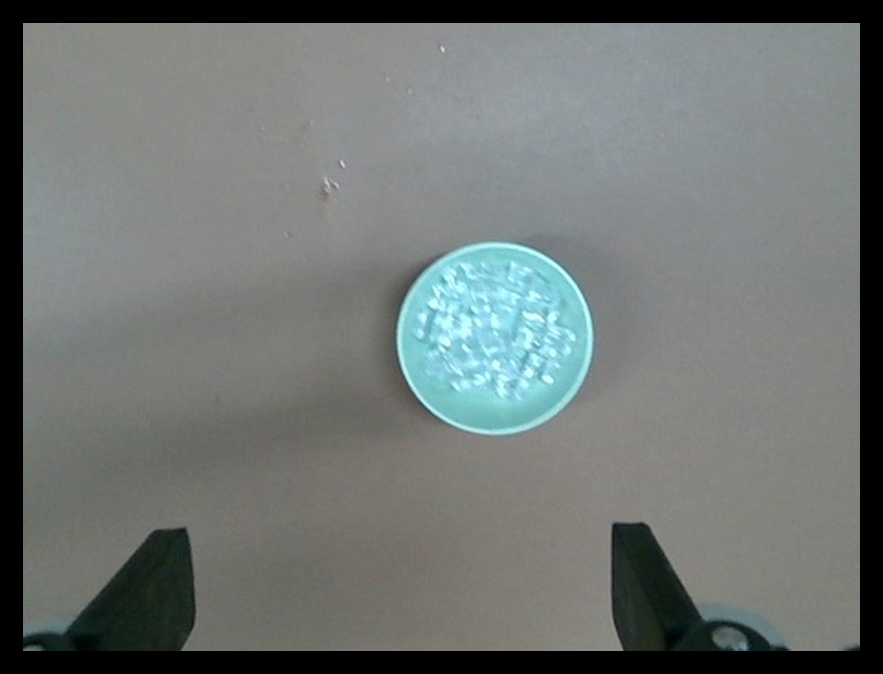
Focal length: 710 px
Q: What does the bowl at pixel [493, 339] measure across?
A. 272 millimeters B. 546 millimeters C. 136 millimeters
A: C
